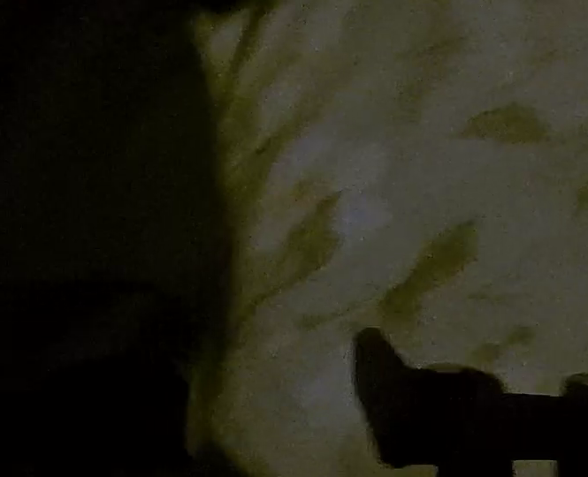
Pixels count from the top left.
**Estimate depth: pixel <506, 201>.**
10.9 inches

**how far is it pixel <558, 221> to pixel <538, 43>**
4.8 inches

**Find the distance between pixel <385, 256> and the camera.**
10.5 inches

